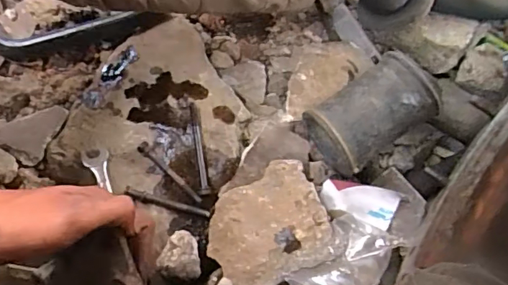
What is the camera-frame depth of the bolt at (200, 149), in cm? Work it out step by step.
Edge pixels: (192, 102), (206, 195)
Physical size across the line of sight ≈ 9.9 cm
Size in pixels = √((206 - 192)² + (195 - 102)²) = 94 px
Focal length ≈ 490 px
Depth = focal length × physical size / size in pixels = 490 × 9.9 / 94 = 51.6 cm
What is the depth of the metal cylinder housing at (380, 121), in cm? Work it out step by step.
Edge pixels: (319, 152), (429, 73)
Physical size across the line of sight ≈ 13.9 cm
Size in pixels = √((429 - 319)² + (152 - 73)²) = 135 px
Depth = focal length × physical size / size in pixels = 490 × 13.9 / 135 = 50.5 cm
